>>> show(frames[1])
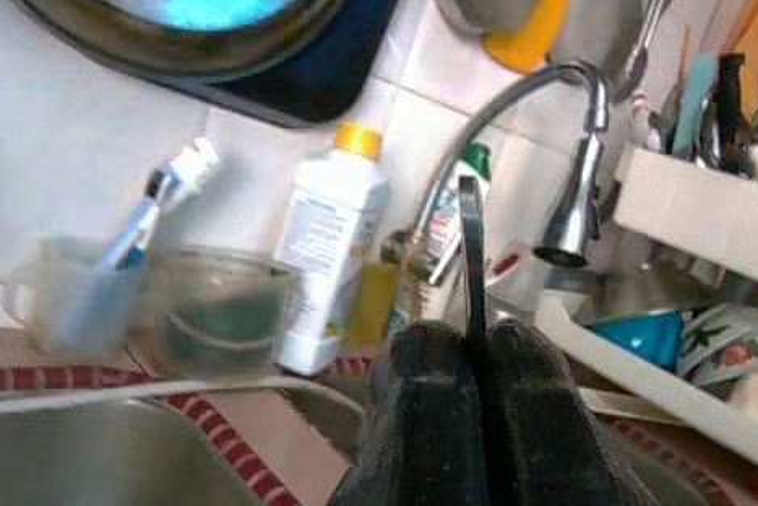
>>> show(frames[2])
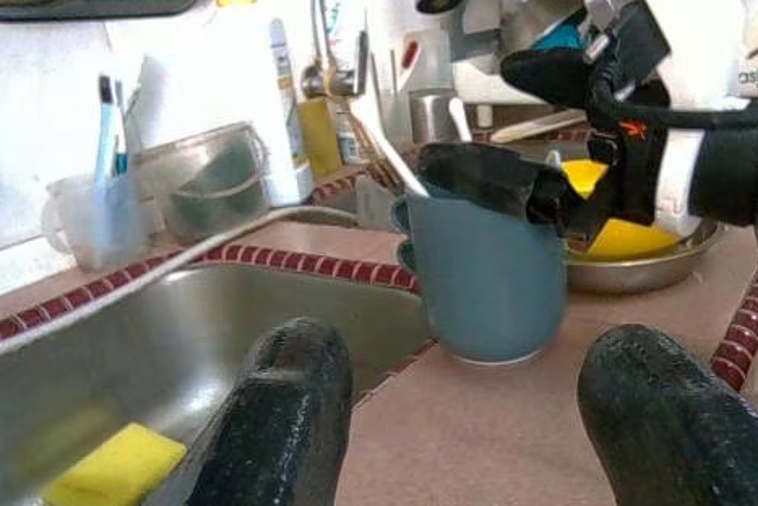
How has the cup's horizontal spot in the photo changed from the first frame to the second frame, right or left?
right
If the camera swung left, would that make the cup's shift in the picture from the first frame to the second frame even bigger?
yes
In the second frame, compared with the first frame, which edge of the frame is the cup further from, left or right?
left
